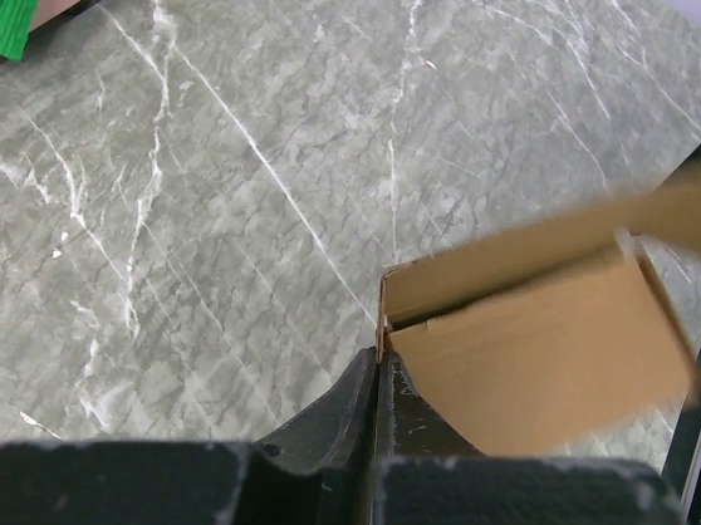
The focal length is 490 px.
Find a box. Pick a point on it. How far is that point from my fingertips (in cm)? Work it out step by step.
Where the fingertips would meet: at (380, 363), depth ≈ 14.9 cm
Box: at (537, 332), depth ≈ 18.1 cm
Ahead = object depth - fingertip depth = 18.1 - 14.9 = 3.2 cm
Right of the fingertips ≈ 5.6 cm
Down from the fingertips ≈ -0.7 cm
Straight-line distance = sqrt(ahead^2 + right^2 + down^2) = sqrt(3.2^2 + 5.6^2 + (-0.7)^2) = 6.5 cm
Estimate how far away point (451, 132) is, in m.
0.354
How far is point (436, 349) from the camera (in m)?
0.181
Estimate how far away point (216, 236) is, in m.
0.281
